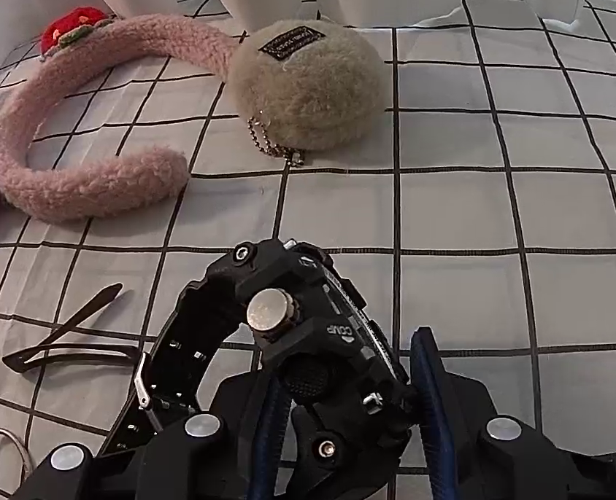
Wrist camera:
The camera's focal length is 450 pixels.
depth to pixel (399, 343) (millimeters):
143
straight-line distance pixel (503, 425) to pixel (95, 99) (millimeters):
274
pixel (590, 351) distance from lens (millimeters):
127
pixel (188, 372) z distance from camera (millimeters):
117
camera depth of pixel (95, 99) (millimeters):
248
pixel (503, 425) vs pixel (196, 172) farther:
pixel (196, 172)
